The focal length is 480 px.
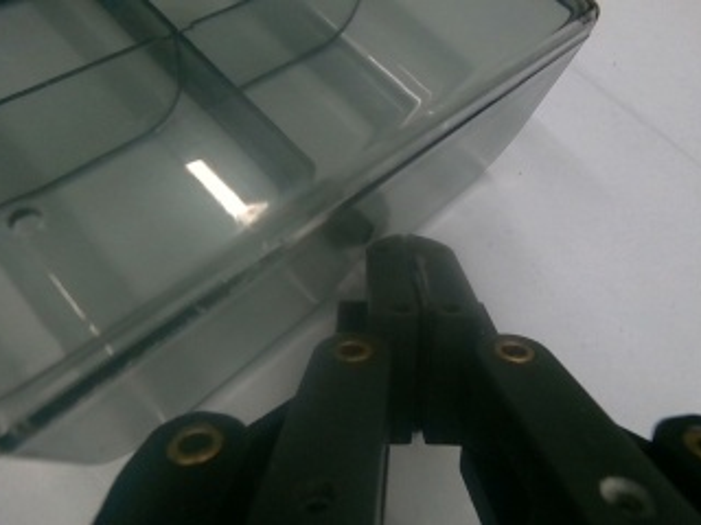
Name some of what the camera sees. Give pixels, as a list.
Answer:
- box [235, 219]

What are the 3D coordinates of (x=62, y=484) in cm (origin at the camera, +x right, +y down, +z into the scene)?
(-4.5, 3.5, 7.6)

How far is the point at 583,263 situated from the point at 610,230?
16mm

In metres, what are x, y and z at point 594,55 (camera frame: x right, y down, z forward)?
(0.088, -0.075, 0.167)

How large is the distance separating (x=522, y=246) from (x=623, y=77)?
8.9 centimetres

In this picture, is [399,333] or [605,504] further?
[399,333]

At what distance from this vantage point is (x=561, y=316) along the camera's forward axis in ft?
0.386

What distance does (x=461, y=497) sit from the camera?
0.095 metres

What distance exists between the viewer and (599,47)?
0.171 m

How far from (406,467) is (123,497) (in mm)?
60

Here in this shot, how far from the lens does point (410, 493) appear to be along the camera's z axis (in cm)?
9.3

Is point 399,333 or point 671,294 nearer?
point 399,333

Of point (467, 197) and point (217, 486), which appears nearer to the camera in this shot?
point (217, 486)

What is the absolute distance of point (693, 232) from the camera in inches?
5.40

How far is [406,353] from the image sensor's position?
0.077 m

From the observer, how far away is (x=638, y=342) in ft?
0.386

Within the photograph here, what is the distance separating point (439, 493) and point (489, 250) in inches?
2.37

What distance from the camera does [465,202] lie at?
0.128 meters
